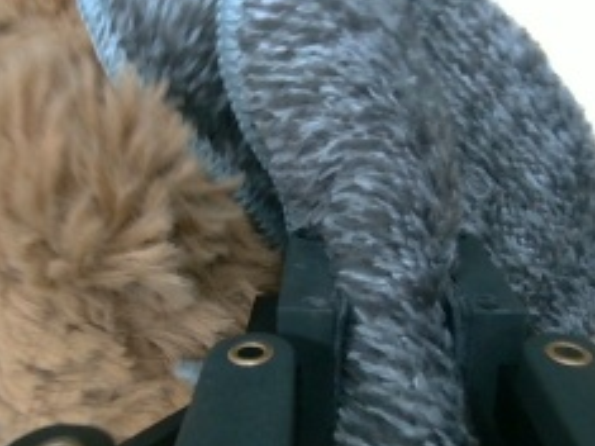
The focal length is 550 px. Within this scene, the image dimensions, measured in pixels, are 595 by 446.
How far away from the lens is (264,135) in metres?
0.09

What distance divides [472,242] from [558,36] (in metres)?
0.17

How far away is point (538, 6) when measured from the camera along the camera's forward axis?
23.0cm

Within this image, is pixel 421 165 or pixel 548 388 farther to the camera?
pixel 421 165

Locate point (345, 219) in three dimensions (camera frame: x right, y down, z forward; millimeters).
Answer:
(7, -1, 84)

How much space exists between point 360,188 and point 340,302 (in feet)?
0.06

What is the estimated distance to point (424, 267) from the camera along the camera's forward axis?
81 mm

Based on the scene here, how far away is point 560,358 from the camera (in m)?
0.07

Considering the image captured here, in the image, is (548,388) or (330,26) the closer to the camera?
(548,388)

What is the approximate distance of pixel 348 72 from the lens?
86 mm

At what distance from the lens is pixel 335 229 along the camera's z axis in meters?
0.08

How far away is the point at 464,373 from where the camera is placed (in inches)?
3.06

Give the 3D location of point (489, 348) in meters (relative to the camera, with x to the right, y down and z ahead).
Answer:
(0.027, 0.018, 0.075)

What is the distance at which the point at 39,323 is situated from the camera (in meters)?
0.09

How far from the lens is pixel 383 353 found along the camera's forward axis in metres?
0.08

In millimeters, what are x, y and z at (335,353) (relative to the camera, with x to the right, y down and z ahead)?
(5, 18, 76)

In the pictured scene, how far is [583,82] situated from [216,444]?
214 mm
